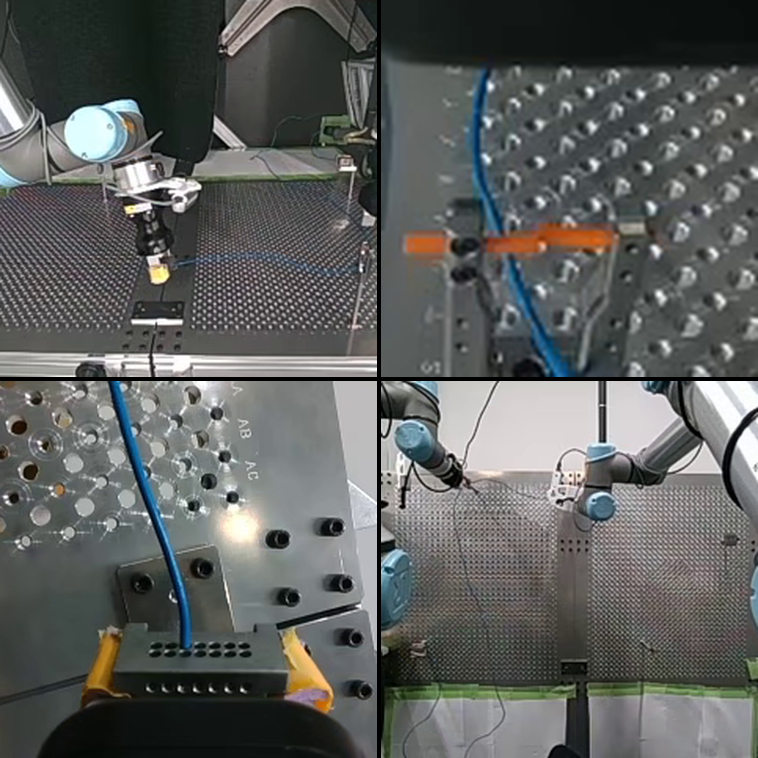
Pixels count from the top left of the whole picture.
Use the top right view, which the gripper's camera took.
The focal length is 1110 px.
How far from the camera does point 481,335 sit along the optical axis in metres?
0.189

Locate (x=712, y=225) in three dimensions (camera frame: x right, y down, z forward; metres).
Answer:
(0.050, 0.013, 0.397)

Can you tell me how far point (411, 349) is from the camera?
0.351 meters

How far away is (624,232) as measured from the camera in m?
0.174

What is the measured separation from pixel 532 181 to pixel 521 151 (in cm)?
1.5

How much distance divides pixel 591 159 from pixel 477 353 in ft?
0.737

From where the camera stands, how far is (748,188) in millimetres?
410

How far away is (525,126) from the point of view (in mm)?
425

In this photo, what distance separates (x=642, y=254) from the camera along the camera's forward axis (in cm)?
17.8

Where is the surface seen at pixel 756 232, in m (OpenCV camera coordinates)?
(0.066, 0.015, 0.397)

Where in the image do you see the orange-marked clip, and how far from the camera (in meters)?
(511, 243), 0.175 meters

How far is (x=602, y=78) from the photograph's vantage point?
44.4cm

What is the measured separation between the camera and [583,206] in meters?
0.400
